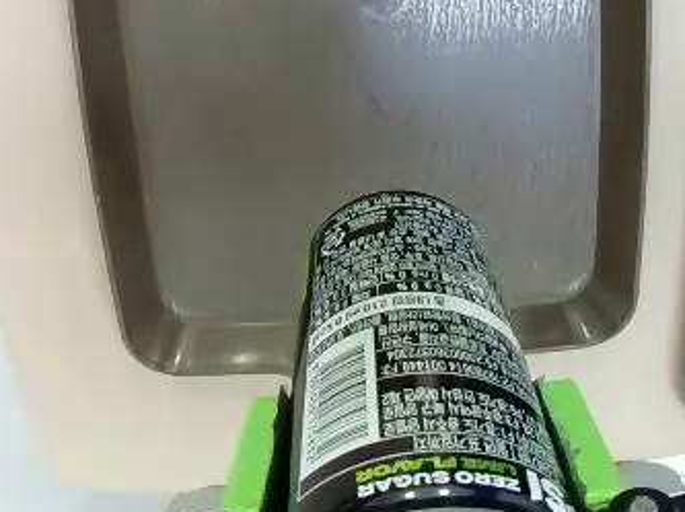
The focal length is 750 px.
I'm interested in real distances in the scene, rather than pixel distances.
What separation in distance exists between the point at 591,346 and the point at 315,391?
0.312m

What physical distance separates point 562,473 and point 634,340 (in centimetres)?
34.9

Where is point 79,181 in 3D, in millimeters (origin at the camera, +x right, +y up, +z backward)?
(-147, 39, -396)

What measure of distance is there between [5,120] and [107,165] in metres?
0.073

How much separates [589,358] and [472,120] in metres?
0.170

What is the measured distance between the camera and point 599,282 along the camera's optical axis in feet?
1.349

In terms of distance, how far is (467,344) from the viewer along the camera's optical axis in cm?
13.4

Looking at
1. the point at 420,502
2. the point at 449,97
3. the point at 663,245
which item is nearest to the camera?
the point at 420,502

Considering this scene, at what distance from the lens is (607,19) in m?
0.354

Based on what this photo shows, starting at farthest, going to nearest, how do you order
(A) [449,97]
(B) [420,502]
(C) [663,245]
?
(C) [663,245]
(A) [449,97]
(B) [420,502]

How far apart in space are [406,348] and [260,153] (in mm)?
270

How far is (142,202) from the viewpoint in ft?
1.304

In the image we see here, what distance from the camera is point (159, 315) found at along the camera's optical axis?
419mm

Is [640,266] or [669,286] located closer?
[640,266]

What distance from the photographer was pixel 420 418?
11.6 centimetres

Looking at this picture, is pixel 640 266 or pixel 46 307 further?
pixel 46 307

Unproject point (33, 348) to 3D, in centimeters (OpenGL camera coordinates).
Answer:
(-19.3, -6.0, -44.0)

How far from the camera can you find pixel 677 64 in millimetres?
369

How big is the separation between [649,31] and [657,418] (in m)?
0.258

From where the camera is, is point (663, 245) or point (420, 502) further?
point (663, 245)

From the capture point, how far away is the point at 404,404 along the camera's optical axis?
0.393 feet

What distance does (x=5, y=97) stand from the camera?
38.0 centimetres

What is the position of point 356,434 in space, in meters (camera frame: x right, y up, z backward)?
(0.002, -0.028, -0.116)
